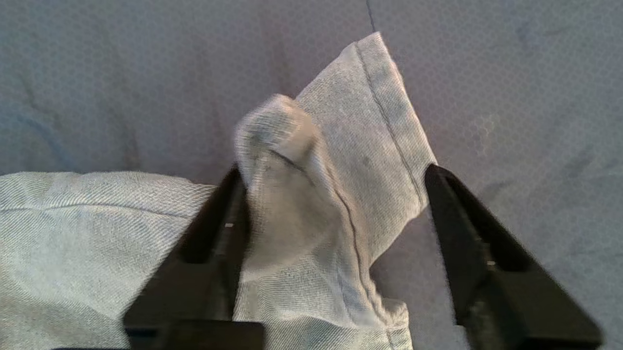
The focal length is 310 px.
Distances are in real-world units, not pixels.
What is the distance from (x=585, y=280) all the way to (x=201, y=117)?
0.30 m

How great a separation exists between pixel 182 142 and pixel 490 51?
238mm

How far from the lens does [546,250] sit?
222 millimetres

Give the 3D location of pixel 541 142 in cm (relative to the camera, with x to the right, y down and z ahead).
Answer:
(16.9, -2.4, 23.0)

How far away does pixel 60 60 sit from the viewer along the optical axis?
0.22 meters

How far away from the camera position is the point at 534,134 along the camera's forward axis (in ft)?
0.76

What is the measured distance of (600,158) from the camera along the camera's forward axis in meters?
0.23

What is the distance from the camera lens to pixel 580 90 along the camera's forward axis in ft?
0.78

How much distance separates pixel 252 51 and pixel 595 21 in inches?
10.59

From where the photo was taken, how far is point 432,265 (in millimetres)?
213

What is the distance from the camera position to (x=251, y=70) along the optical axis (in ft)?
0.74

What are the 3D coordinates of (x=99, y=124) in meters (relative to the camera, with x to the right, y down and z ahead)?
(-0.147, -0.035, 0.213)

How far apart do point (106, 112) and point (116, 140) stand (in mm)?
21

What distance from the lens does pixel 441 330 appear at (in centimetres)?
20.7

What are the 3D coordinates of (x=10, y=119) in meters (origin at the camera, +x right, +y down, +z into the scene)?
(-0.204, -0.038, 0.209)

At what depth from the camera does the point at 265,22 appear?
9.08 inches

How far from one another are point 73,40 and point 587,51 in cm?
38.5

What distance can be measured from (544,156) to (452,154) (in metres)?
0.07
